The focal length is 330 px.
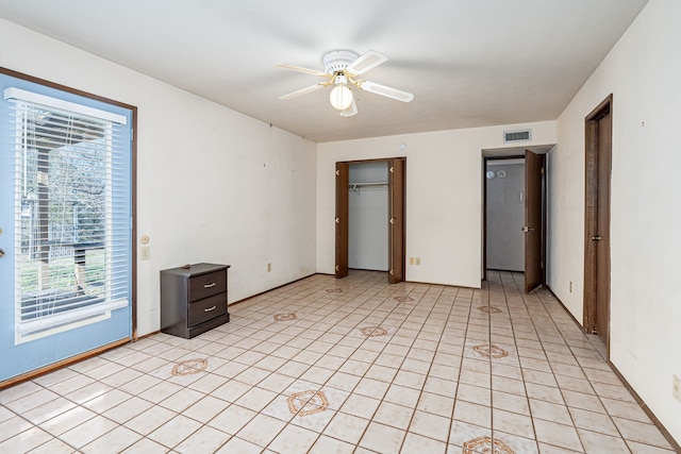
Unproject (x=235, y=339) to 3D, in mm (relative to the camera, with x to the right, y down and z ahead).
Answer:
(-967, 1041, 3086)

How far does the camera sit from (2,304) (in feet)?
7.32

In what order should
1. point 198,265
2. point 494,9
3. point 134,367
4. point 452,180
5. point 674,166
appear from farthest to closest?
1. point 452,180
2. point 198,265
3. point 134,367
4. point 494,9
5. point 674,166

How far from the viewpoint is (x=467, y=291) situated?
4.93 meters

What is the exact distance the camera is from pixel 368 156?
5.76m

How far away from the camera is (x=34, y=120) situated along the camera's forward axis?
2363mm

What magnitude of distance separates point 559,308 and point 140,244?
465 centimetres

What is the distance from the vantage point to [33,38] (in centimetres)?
237

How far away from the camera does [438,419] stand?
6.23 ft

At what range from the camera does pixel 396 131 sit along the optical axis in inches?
208

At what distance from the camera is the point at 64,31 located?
238cm

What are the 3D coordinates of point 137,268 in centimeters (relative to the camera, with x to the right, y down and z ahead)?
(-186, 38, 306)

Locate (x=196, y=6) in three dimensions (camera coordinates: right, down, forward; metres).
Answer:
(-0.91, -1.38, 2.10)

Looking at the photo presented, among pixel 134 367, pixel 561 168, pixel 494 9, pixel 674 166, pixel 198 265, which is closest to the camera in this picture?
pixel 674 166

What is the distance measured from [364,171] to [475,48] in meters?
4.11

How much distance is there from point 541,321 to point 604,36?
2667 mm

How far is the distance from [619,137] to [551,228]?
9.03 ft

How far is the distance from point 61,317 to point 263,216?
2587 mm

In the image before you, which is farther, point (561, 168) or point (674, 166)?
point (561, 168)

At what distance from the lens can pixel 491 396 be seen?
213 centimetres

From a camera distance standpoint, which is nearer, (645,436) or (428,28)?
(645,436)

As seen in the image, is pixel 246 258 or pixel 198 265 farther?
pixel 246 258

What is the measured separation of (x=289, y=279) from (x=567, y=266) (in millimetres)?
3824
